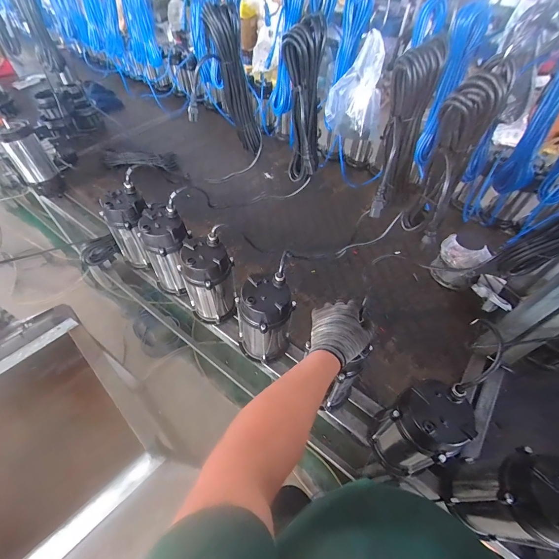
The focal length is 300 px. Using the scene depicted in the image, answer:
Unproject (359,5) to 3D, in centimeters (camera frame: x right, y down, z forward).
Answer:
(20.7, -70.9, 76.3)

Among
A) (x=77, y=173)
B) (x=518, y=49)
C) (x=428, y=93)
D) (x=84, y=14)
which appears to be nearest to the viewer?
(x=428, y=93)

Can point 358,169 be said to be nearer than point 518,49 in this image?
No

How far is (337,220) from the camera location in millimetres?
1253

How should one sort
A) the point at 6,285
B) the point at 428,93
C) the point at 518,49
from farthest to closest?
the point at 6,285
the point at 518,49
the point at 428,93

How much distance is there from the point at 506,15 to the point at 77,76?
230.6cm

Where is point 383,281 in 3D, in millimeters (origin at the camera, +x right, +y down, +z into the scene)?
(351, 8, 999)

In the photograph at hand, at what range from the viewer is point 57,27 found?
1.721 meters

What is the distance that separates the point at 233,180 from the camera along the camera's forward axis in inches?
48.72

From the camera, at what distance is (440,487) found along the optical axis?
2.089ft

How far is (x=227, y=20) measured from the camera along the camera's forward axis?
0.631 m

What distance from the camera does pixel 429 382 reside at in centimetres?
55.1

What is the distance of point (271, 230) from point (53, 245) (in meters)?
1.839

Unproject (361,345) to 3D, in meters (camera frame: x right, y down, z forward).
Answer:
(0.150, 0.121, 0.544)

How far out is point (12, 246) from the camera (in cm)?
193.0

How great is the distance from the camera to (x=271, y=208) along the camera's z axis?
1.197 m

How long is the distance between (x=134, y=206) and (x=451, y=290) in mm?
1022

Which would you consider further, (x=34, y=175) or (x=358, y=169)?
(x=358, y=169)

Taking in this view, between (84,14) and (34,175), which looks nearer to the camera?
(34,175)

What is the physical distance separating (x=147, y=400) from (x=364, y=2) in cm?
166.2

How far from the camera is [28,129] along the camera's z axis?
111.2 cm

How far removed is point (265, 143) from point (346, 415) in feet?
4.211

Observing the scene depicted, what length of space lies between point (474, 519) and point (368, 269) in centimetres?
68.1
